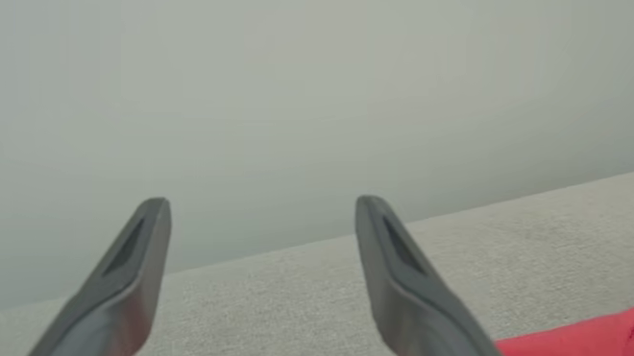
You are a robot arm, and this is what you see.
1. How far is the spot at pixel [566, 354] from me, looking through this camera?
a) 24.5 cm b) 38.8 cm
a
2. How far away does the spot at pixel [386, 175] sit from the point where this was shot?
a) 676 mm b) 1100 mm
a
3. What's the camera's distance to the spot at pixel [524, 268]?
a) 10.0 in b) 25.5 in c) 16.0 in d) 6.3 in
c
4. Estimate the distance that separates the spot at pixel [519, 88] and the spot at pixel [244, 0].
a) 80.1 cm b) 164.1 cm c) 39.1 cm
c
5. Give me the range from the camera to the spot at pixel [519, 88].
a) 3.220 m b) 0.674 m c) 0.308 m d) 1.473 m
b
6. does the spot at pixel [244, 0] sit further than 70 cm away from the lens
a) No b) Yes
a
